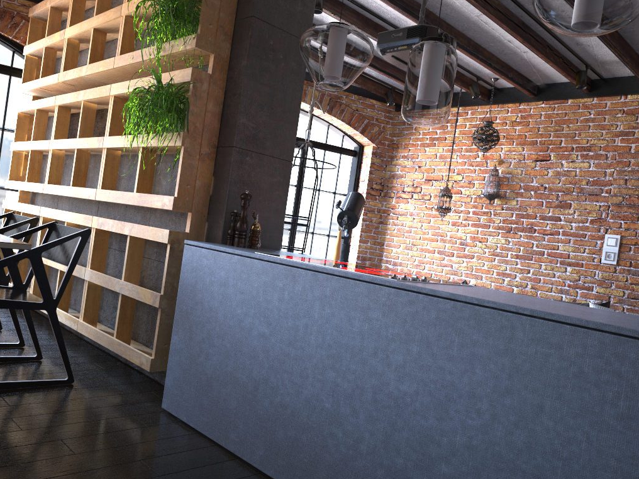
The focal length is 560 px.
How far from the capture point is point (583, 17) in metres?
1.79

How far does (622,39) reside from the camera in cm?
412

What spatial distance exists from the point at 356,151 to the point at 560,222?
2.60 m

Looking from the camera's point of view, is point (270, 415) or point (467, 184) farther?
point (467, 184)

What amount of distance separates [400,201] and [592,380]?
17.3 feet

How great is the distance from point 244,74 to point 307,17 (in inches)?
22.1

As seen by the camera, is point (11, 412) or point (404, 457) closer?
point (404, 457)

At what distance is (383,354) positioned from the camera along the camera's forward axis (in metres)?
1.80

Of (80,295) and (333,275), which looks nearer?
(333,275)

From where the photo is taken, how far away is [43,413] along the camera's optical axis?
2.46 m

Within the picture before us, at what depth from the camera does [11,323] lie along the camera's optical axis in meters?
4.07

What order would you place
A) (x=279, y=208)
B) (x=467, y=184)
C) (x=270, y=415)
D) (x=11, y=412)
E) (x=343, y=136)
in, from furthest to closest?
(x=343, y=136)
(x=467, y=184)
(x=279, y=208)
(x=11, y=412)
(x=270, y=415)

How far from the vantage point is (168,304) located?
285 cm

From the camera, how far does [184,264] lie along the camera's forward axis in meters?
2.69

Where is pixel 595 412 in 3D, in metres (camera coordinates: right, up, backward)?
(0.67, -0.42, -1.34)

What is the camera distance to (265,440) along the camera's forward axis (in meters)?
2.16

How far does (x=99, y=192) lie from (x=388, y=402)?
2.44 metres

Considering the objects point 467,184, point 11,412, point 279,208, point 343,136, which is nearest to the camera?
point 11,412

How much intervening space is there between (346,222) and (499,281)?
167 centimetres

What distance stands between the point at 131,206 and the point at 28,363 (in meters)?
1.10

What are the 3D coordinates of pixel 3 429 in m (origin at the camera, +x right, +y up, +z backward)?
(-1.27, -0.76, -2.24)

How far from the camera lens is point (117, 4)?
159 inches

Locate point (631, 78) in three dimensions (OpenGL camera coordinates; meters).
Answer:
(2.72, 1.40, -4.88)
